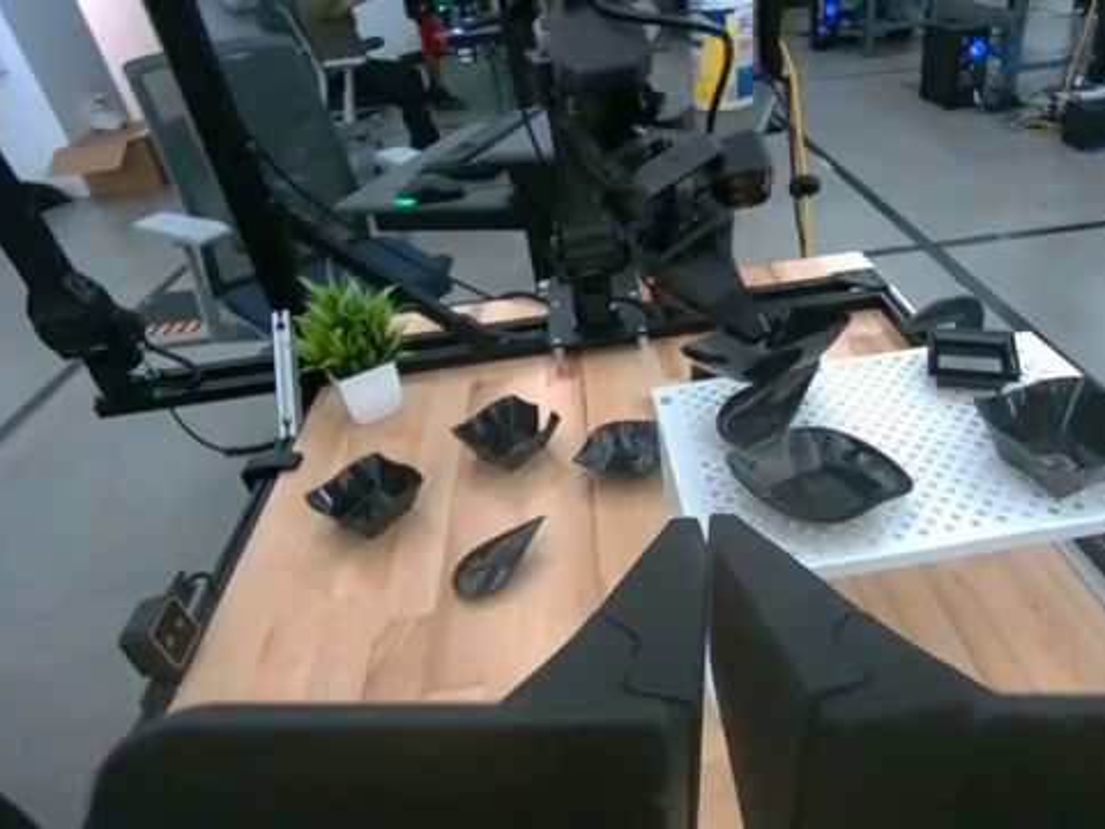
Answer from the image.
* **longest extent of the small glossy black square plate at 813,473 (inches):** 4
